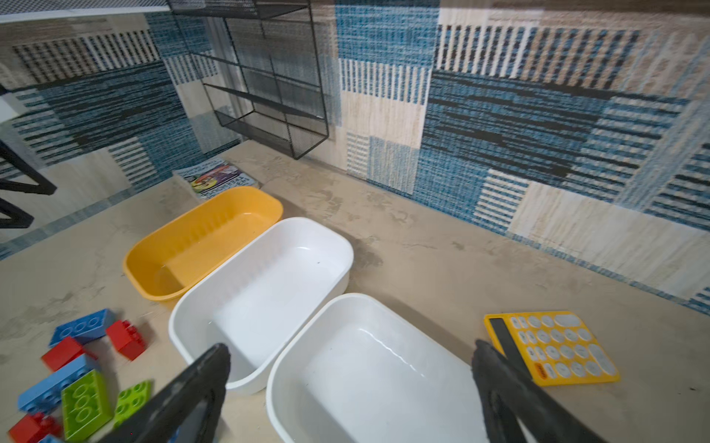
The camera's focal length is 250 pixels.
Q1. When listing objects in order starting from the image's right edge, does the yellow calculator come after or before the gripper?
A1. before

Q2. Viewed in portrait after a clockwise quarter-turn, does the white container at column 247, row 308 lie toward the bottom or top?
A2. top

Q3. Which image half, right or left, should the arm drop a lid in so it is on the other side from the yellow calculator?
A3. left

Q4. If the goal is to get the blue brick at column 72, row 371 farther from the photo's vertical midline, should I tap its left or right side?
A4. right

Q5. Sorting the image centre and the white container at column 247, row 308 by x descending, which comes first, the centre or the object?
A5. the centre

